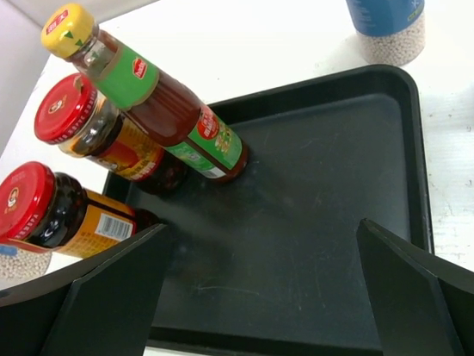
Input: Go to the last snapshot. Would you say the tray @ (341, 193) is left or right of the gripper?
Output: right
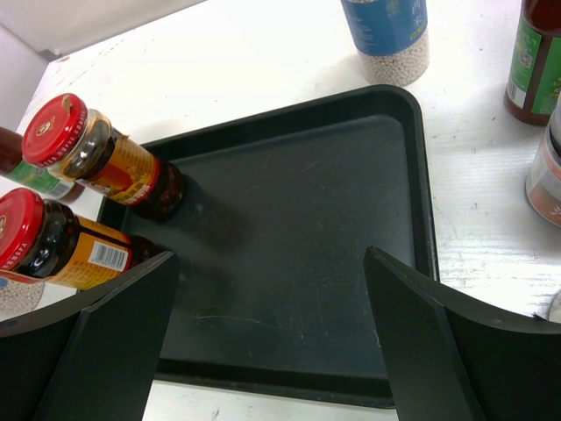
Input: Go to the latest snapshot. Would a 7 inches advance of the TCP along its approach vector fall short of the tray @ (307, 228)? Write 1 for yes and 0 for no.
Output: 0
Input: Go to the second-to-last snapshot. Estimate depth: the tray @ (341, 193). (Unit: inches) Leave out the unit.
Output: 11.2
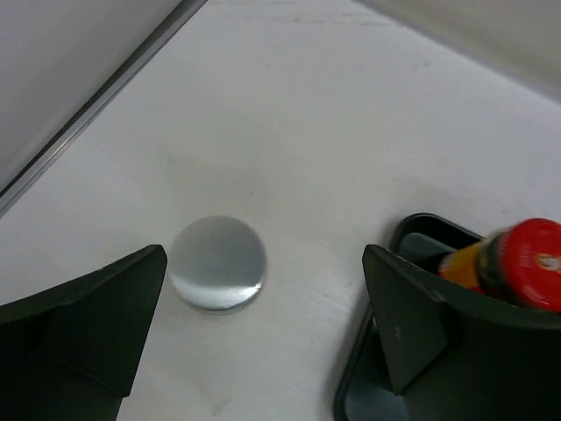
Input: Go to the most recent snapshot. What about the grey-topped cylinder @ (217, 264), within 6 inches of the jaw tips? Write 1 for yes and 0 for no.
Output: 0
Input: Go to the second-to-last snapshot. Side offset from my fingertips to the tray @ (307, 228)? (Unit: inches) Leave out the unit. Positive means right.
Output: 1.1
